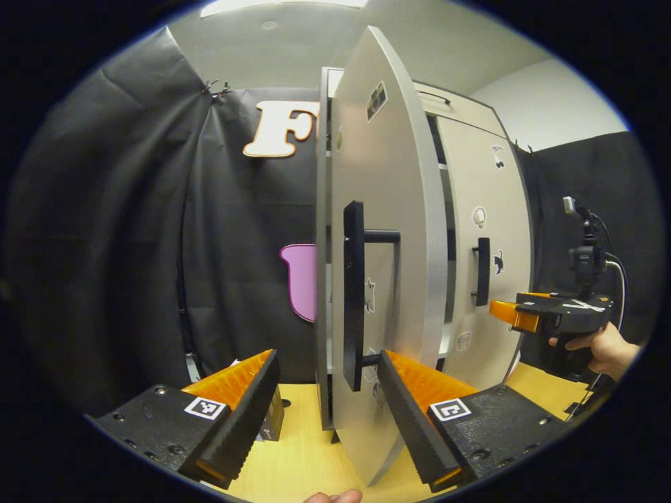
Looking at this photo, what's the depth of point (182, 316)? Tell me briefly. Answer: Approximately 52.6 centimeters.
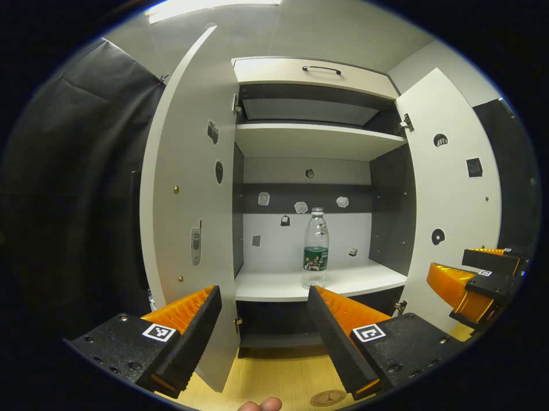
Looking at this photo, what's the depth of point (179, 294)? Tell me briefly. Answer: Approximately 13.0 centimeters.
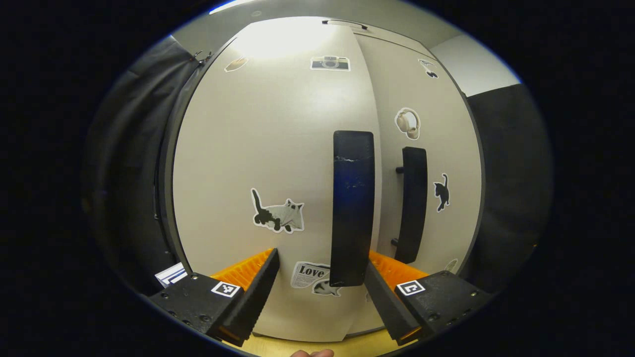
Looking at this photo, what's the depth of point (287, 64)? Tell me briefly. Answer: Approximately 16.2 centimeters.
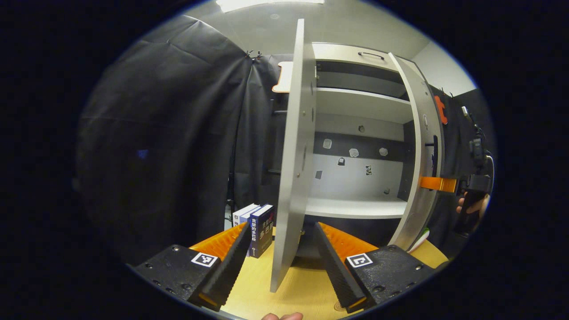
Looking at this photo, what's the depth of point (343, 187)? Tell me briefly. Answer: Approximately 62.2 centimeters.
